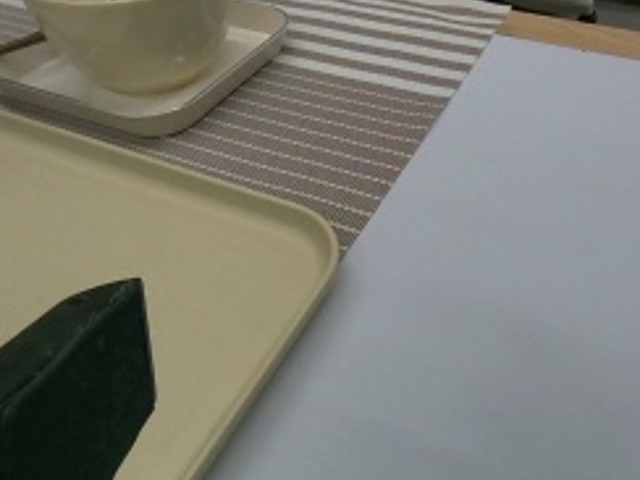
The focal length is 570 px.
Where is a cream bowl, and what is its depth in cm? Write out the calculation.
Position in the image: (140, 40)
Edge pixels: (38, 22), (224, 22)
Size in the image = 224 − 38 = 186 px
Actual size ≈ 9.6 cm
Depth = focal length × actual size / size in the image = 570 × 9.6 / 186 = 29.4 cm
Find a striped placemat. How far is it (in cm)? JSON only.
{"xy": [310, 137], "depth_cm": 31.3}
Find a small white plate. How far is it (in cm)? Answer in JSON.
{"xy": [40, 80], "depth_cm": 35.9}
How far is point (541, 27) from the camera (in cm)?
41.7
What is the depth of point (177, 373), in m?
0.207
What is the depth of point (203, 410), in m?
0.196
